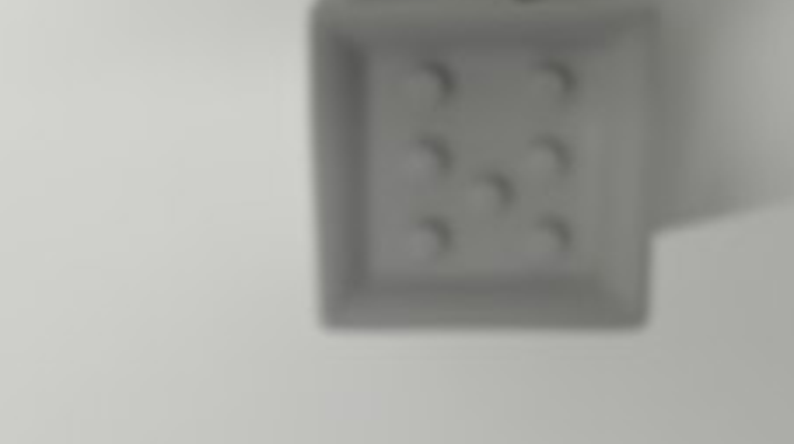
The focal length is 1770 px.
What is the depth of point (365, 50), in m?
0.28
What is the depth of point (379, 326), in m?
0.29
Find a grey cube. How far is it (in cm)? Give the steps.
Location: (480, 89)
Edges: (316, 146), (648, 146)
Size in the image = 648 - 316 = 332 px
Real size: about 5.3 cm
Depth = focal length * real size / size in the image = 1770 * 5.3 / 332 = 28.3 cm
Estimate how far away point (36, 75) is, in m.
0.33
